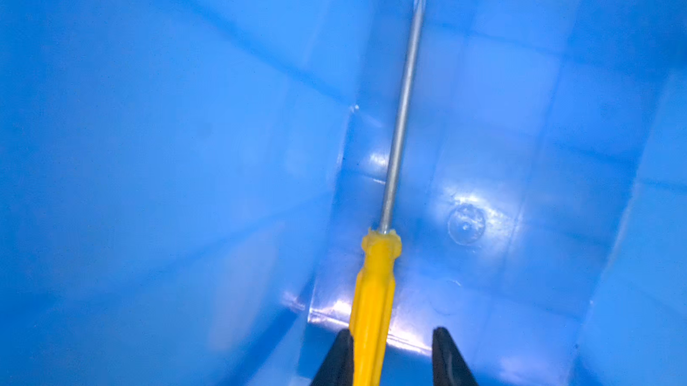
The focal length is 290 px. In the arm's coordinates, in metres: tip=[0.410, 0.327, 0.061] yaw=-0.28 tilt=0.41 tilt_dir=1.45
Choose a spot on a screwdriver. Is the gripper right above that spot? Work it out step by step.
Screwdriver: at (374, 312)
Where the gripper would land: (378, 302)
Error right in the image ≈ -0.002 m
Error up in the image ≈ -0.005 m
Image right, in the arm's axes = (cos(yaw), sin(yaw)) = (cos(-0.28), sin(-0.28)) = (0.961, -0.276)
Image up, in the arm's axes = (-sin(yaw), cos(yaw)) = (0.276, 0.961)
Move = error right × image right + error up × image up = -0.002 × (0.961, -0.276) + (-0.005) × (0.276, 0.961) = (-0.003, -0.004) m
New position = tip + move = (0.410, 0.327) + (-0.003, -0.004) = (0.407, 0.323) m
Length of the move = √((-0.003)² + (-0.004)²) = 0.005 m
Lined up (within 0.02 m)? 0.005 < 0.02, so yes
